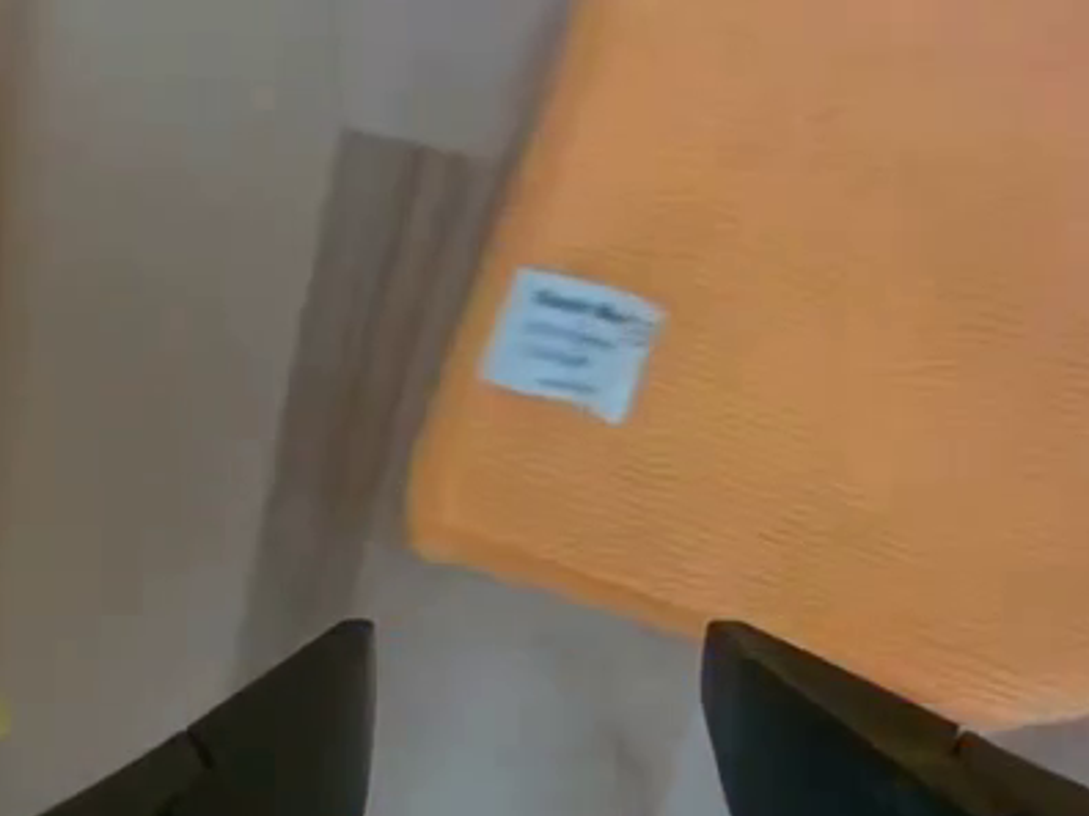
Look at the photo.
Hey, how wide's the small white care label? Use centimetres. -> 2.7cm
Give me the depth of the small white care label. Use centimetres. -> 15.3cm
